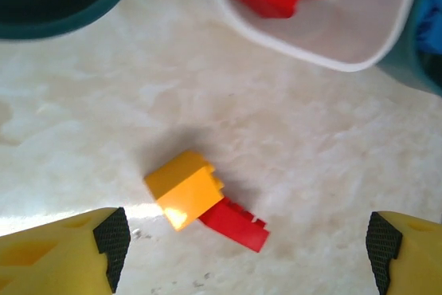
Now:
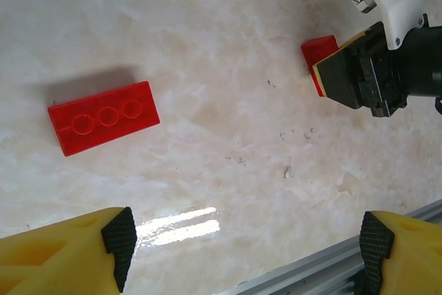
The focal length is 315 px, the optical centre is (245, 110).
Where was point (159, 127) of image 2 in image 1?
out of view
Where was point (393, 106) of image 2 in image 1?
moved
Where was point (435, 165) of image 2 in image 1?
hidden
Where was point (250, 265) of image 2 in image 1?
out of view
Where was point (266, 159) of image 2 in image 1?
out of view
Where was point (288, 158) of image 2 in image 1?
out of view
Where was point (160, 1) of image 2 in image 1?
out of view
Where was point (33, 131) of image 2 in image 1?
out of view
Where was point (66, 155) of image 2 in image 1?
out of view
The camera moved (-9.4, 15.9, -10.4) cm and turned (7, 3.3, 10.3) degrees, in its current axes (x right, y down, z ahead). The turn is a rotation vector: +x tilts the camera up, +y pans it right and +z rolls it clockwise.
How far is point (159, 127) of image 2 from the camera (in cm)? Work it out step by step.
Same point in image 1: out of view, so can't triangulate
Depth ≈ 24.9 cm
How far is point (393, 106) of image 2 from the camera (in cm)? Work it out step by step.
Same point in image 1: it moved, so can't triangulate
Depth ≈ 26.1 cm
